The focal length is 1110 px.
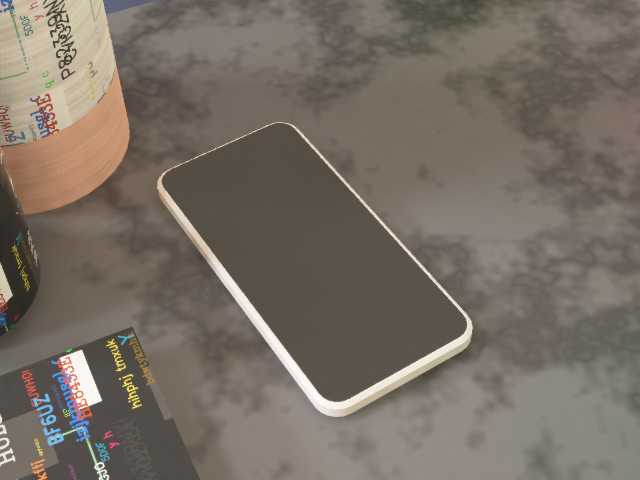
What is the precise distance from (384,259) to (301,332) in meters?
0.047

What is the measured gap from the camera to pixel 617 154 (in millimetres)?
482

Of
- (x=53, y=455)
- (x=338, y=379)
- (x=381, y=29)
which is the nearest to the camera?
(x=53, y=455)

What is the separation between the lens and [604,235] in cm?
45.2

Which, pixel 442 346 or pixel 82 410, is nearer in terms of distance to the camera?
pixel 82 410

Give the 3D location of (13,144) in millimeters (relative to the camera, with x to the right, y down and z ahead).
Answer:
(-121, -38, 437)

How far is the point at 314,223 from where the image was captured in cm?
44.9

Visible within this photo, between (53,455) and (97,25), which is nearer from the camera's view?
(53,455)

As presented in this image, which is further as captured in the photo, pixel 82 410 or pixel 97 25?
pixel 97 25

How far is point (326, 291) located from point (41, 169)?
128mm

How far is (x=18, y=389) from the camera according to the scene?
38.7 cm

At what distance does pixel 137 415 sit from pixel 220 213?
0.105 meters

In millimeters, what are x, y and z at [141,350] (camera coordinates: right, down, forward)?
(-64, 40, 397)

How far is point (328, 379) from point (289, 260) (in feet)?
0.191

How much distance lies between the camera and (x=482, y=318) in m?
0.426

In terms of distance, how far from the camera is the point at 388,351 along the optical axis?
407 mm

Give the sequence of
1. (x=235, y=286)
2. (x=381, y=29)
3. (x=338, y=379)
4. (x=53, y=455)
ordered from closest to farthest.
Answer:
(x=53, y=455) < (x=338, y=379) < (x=235, y=286) < (x=381, y=29)

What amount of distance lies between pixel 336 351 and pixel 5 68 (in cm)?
16.1

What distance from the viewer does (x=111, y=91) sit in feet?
1.517

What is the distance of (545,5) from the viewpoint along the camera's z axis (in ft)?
1.808

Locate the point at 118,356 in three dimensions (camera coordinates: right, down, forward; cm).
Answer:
(-7.2, 4.2, 39.6)

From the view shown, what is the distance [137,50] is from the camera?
53.6cm

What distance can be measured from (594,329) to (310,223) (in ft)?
0.390
